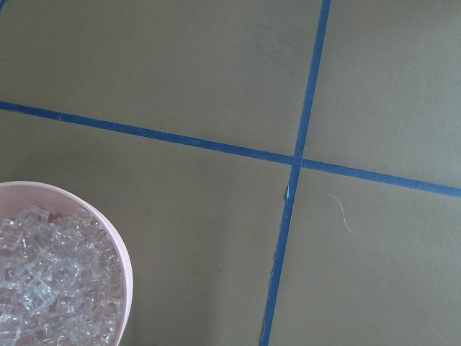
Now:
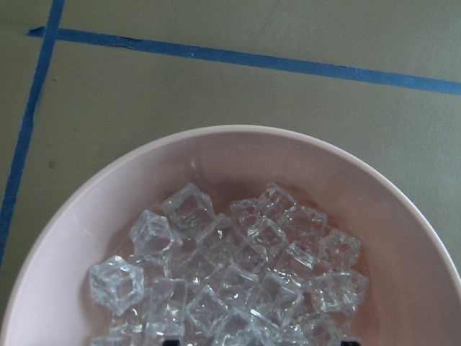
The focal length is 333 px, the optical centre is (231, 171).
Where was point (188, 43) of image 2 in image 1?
[58, 110]
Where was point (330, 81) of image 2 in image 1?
[145, 139]
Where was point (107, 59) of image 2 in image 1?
[7, 119]
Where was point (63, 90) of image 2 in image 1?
out of view
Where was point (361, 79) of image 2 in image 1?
[166, 139]
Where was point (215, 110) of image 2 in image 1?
[71, 155]
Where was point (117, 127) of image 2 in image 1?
[9, 163]
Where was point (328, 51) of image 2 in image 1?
[147, 120]
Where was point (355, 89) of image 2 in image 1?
[161, 145]
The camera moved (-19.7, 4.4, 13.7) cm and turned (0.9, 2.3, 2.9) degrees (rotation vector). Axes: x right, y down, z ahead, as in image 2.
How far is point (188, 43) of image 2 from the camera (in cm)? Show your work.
Same point in image 1: (58, 110)
Lens distortion: small
Corrected for the turn = (58, 110) rotated by (-0.9, -2.3, -2.9) degrees = (38, 123)
Disparity in x = 38 - 188 = -150 px
Pixels from centre = 38 - 231 = -193 px
Depth = (focal length · move right - pixels from centre · move ahead) / disparity = (333 · (-19.7) - (-193) · 13.7) / (-150) = (-6560.1 - (-2644.1)) / (-150) = -3916 / (-150) = 26.1 cm
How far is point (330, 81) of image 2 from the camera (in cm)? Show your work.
Same point in image 1: (145, 139)
Lens distortion: small
Corrected for the turn = (145, 139) rotated by (-0.9, -2.3, -2.9) degrees = (129, 149)
Disparity in x = 129 - 330 = -201 px
Pixels from centre = 129 - 231 = -102 px
Depth = (focal length · move right - pixels from centre · move ahead) / disparity = (333 · (-19.7) - (-102) · 13.7) / (-201) = (-6560.1 - (-1397.4)) / (-201) = -5162.7 / (-201) = 25.7 cm
